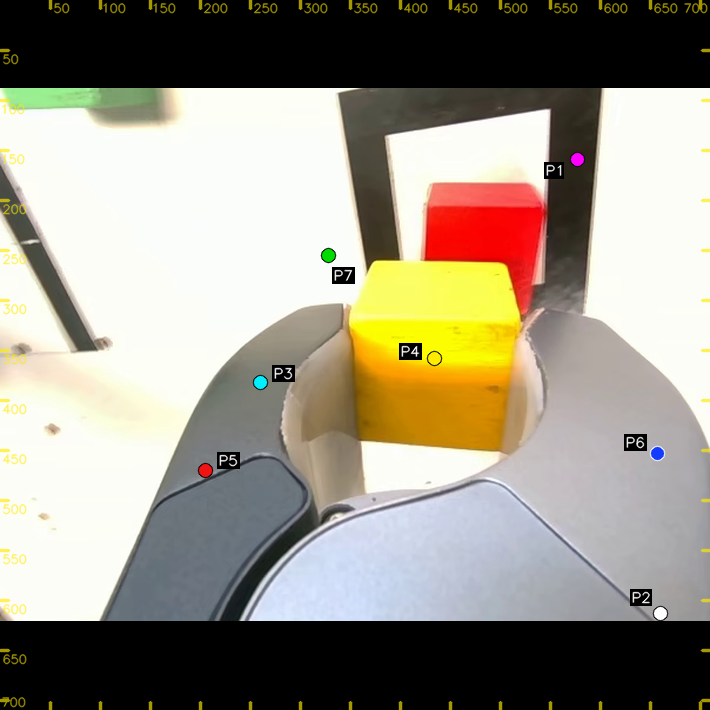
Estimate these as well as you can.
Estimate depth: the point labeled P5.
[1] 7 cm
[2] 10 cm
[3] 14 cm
1
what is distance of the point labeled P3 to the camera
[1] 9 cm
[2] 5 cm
1
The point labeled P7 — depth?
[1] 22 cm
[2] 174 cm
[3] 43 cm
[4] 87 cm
1
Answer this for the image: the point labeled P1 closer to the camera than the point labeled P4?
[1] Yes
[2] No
2
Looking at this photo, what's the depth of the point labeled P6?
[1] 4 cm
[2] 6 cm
2
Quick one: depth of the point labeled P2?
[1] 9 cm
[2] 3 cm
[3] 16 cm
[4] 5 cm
4
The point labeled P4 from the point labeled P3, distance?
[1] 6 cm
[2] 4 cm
2
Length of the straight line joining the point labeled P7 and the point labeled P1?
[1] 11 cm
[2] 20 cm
1
